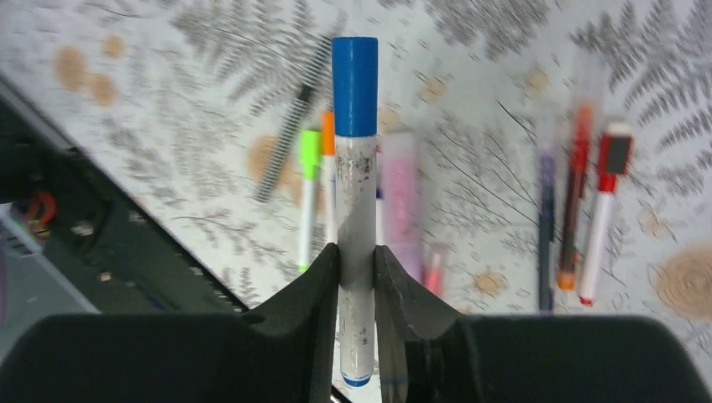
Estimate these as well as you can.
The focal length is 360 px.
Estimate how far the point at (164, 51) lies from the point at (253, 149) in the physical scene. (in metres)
Roughly 0.111 m.
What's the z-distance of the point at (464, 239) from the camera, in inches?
9.7 in from the camera.
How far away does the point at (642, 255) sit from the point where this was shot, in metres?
Estimated at 0.218 m.
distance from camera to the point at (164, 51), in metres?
The camera is 0.292 m from the point at (164, 51).
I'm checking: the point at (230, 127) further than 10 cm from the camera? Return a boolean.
true
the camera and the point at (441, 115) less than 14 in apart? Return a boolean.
true
